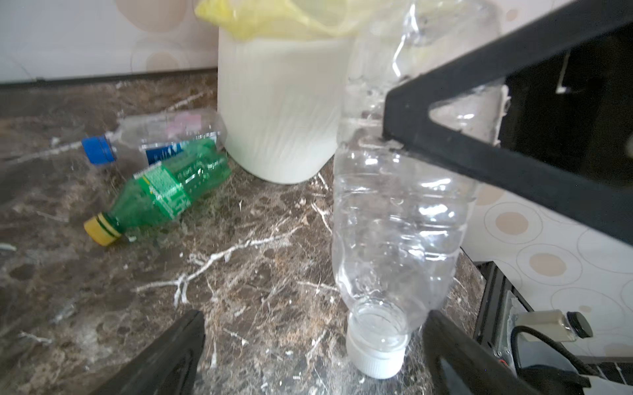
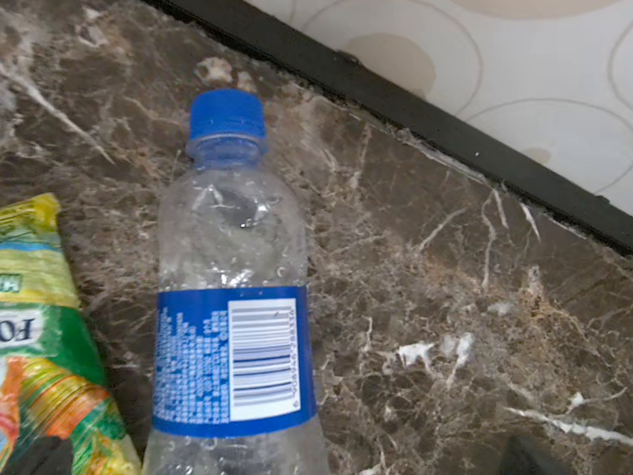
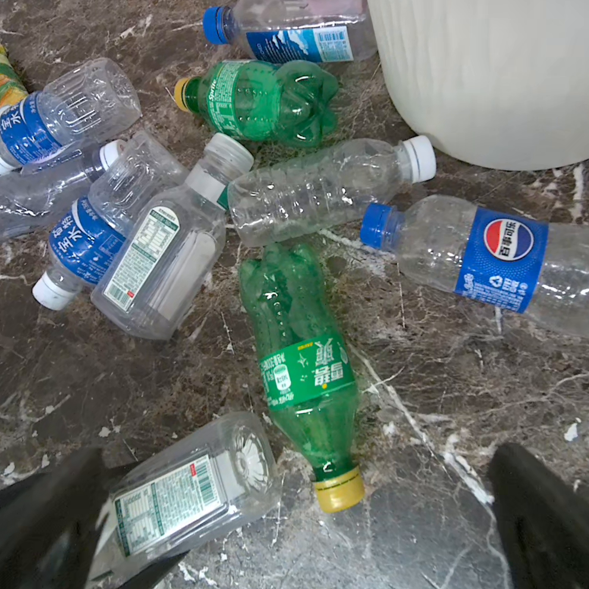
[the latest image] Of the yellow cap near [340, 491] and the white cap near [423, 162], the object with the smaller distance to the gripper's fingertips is the yellow cap.
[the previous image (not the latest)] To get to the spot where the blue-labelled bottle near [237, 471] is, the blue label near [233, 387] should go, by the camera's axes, 0.1 centimetres right, 2.4 centimetres down and 0.1 centimetres back.
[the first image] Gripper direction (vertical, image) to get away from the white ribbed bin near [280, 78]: down.
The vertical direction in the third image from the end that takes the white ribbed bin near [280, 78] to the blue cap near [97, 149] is down.
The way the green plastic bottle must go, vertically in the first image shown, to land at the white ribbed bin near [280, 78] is up.
